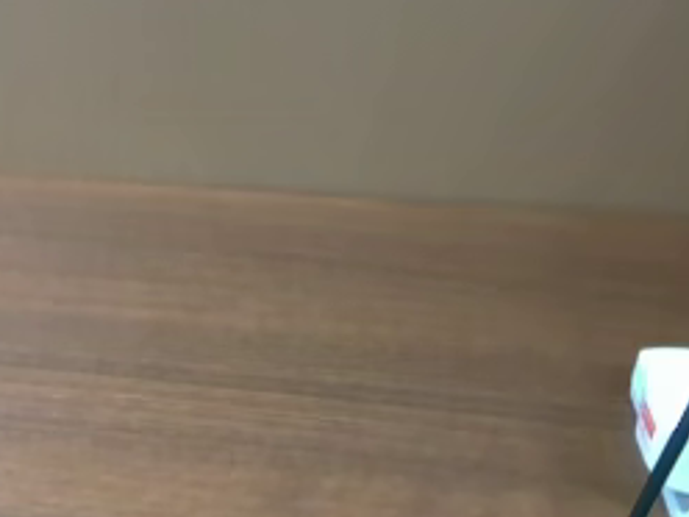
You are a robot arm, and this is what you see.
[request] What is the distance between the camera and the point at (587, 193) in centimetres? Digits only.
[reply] 63.7
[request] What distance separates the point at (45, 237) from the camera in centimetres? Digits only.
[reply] 56.4
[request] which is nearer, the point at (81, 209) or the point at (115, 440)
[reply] point at (115, 440)
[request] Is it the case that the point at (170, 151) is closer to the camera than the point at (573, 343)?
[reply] No
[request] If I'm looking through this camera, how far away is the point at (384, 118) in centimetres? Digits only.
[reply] 61.8
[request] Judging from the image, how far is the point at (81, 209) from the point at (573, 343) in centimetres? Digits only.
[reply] 33.1
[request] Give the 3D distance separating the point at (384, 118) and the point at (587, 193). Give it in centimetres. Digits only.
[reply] 15.2
